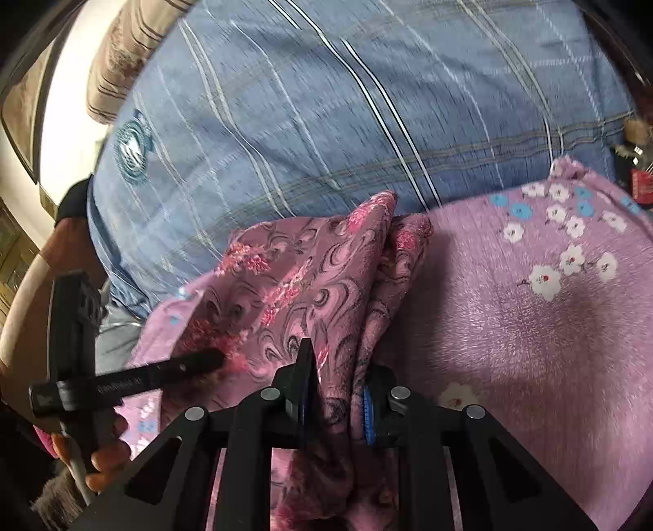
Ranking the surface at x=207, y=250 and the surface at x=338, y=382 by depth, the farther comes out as the surface at x=207, y=250.
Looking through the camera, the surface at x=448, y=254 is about 167 mm away.
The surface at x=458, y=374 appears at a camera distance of 112 mm.
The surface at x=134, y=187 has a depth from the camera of 346 mm.
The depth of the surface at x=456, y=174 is 192 mm.
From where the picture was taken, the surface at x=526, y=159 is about 155 mm away.
